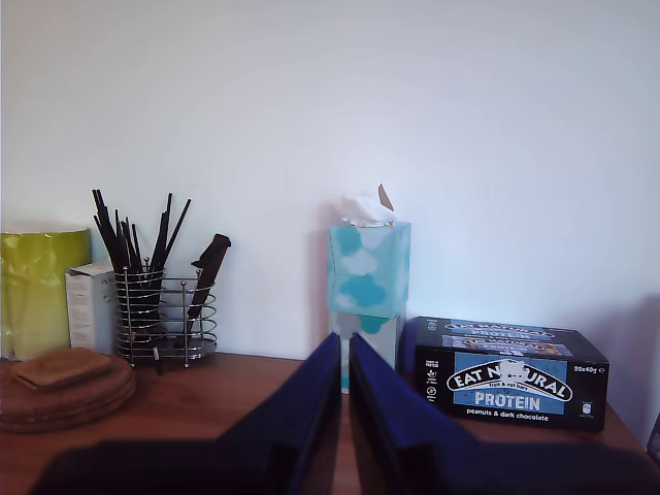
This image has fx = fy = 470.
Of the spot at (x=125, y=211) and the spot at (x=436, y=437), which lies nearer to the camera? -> The spot at (x=436, y=437).
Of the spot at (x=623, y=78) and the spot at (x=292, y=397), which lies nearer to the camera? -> The spot at (x=292, y=397).
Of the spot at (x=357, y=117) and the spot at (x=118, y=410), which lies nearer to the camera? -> The spot at (x=118, y=410).
